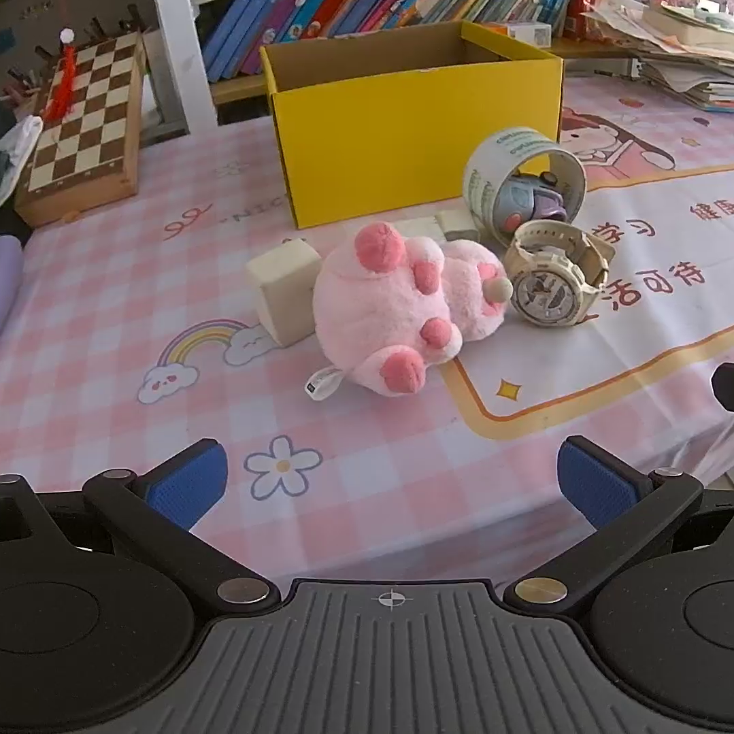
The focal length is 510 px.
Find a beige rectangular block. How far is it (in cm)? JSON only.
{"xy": [287, 296], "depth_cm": 28.8}
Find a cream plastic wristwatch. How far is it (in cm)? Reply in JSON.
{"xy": [552, 281], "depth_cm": 28.7}
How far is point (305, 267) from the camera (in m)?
0.287
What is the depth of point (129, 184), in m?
0.477
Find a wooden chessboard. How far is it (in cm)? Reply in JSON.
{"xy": [86, 115], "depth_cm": 48.5}
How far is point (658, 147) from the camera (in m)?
0.505
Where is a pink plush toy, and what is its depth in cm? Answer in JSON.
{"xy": [407, 305], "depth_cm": 24.0}
